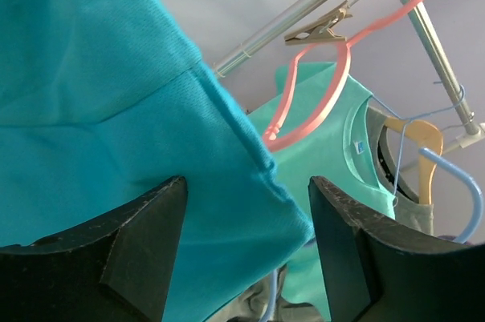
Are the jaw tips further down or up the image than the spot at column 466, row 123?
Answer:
down
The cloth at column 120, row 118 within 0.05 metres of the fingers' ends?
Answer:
no
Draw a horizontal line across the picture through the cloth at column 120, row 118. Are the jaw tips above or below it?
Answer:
below
